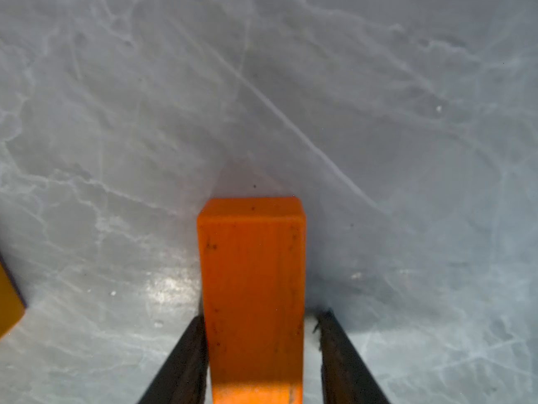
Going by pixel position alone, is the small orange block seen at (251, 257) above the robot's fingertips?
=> Yes.
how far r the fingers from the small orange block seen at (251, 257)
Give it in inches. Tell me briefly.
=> The small orange block seen at (251, 257) sits 1.4 in from the gripper's fingertips.
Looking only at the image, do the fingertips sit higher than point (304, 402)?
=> Yes.
